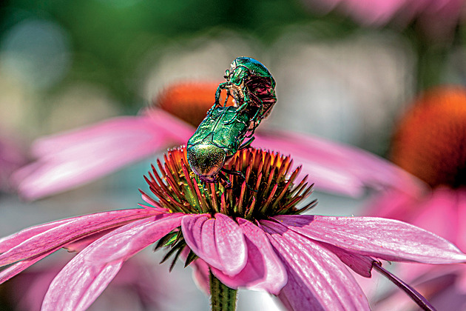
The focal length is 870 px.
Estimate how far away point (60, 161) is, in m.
0.231
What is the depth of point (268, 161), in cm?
16.3
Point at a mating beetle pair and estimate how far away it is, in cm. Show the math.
Position in the image: (231, 119)
Opposite edges: (200, 178), (262, 64)
Size in pixels = √((262 − 200)² + (178 − 64)²) = 130 px
Real size ≈ 2.2 cm
Depth = focal length × real size ÷ size in pixels = 870 × 2.2 ÷ 130 = 14.7 cm
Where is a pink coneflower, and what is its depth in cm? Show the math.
Position in the image: (176, 129)
Opposite edges: (34, 144), (410, 177)
Size in pixels = √((410 − 34)² + (177 − 144)²) = 377 px
Real size ≈ 10.2 cm
Depth = focal length × real size ÷ size in pixels = 870 × 10.2 ÷ 377 = 23.5 cm
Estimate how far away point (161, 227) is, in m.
0.142
